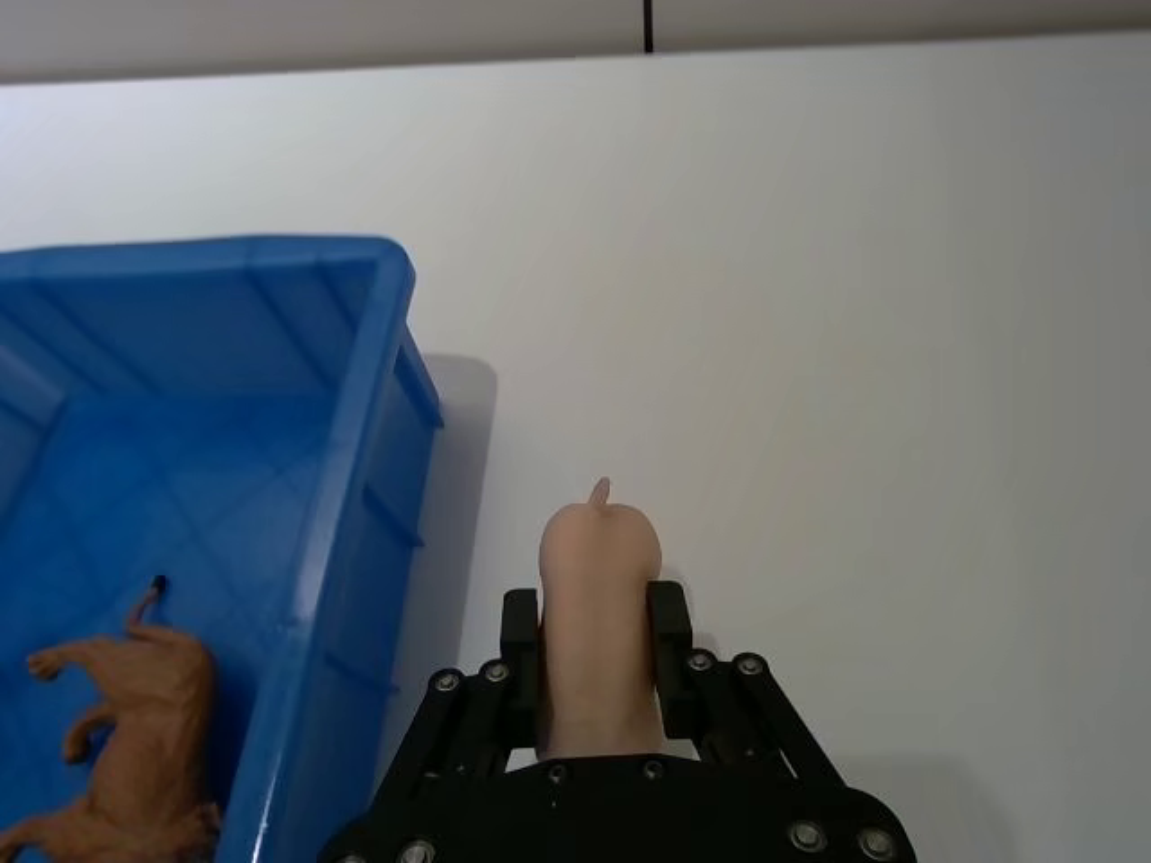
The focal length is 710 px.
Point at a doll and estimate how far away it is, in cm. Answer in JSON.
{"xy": [601, 601], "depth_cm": 15.9}
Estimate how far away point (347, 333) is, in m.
0.24
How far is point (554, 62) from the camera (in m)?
0.38
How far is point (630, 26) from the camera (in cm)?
37.5
